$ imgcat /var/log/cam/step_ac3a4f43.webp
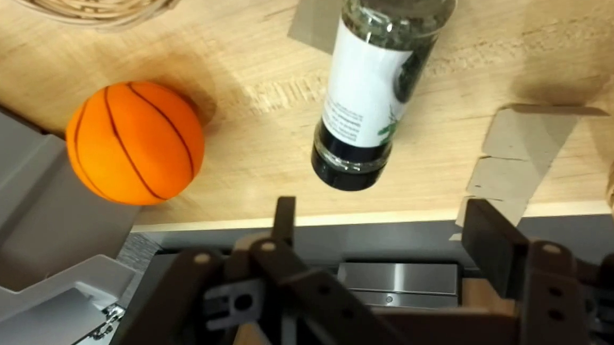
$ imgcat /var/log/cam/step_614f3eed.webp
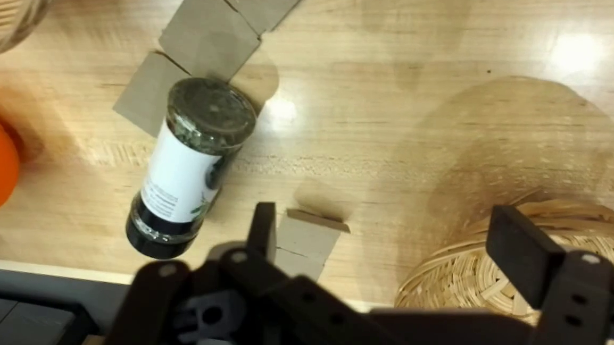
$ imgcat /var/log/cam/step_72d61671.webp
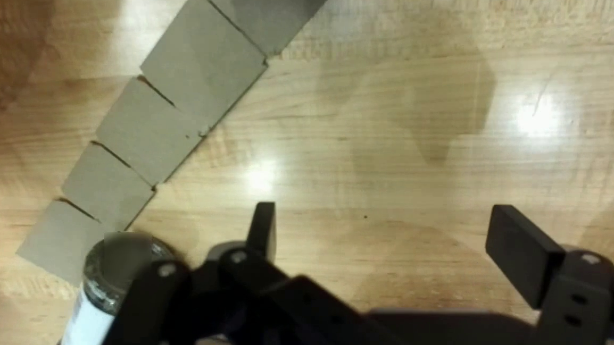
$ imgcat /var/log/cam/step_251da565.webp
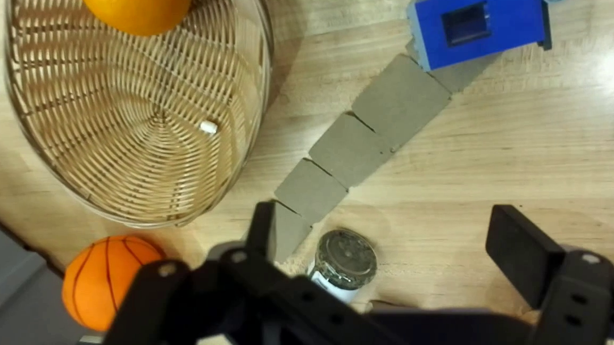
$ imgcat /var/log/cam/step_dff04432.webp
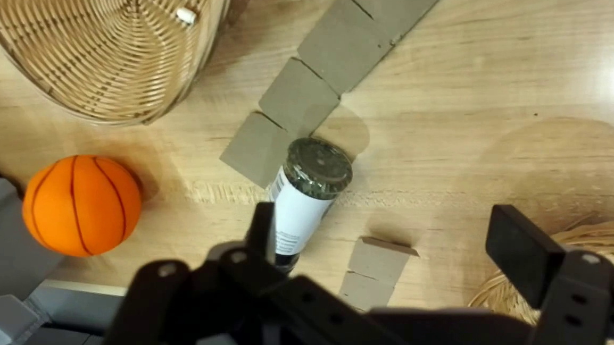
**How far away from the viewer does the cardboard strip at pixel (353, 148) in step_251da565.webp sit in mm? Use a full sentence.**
The distance between the lens and the cardboard strip at pixel (353, 148) in step_251da565.webp is 276 mm.

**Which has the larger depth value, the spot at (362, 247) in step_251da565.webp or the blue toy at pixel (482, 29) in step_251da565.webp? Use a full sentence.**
Of the spot at (362, 247) in step_251da565.webp and the blue toy at pixel (482, 29) in step_251da565.webp, the one sitting further away is the spot at (362, 247) in step_251da565.webp.

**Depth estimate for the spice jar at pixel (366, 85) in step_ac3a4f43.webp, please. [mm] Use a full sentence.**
The camera is separated from the spice jar at pixel (366, 85) in step_ac3a4f43.webp by 178 mm.

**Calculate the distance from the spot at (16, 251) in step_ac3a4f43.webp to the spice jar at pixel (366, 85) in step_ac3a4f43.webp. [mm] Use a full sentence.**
From the spot at (16, 251) in step_ac3a4f43.webp to the spice jar at pixel (366, 85) in step_ac3a4f43.webp it is 308 mm.

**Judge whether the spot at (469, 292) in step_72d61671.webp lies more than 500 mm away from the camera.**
no

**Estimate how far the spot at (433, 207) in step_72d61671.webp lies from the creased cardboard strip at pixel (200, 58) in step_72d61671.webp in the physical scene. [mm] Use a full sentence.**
Between the creased cardboard strip at pixel (200, 58) in step_72d61671.webp and the spot at (433, 207) in step_72d61671.webp, the distance is 138 mm.

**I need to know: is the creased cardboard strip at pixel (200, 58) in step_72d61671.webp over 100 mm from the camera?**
yes

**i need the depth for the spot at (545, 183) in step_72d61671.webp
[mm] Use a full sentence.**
The estimated depth of the spot at (545, 183) in step_72d61671.webp from the camera is 189 mm.

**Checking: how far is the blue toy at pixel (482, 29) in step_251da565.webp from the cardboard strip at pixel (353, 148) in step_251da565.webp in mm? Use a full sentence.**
The straight-line distance between the blue toy at pixel (482, 29) in step_251da565.webp and the cardboard strip at pixel (353, 148) in step_251da565.webp is 120 mm.

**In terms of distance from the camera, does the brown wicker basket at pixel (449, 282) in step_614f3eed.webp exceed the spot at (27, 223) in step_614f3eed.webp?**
no

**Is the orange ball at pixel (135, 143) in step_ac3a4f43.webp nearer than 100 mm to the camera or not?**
no

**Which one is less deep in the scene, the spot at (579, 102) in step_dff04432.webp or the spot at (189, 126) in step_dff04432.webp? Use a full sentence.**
Of the spot at (579, 102) in step_dff04432.webp and the spot at (189, 126) in step_dff04432.webp, the camera is closer to the spot at (579, 102) in step_dff04432.webp.

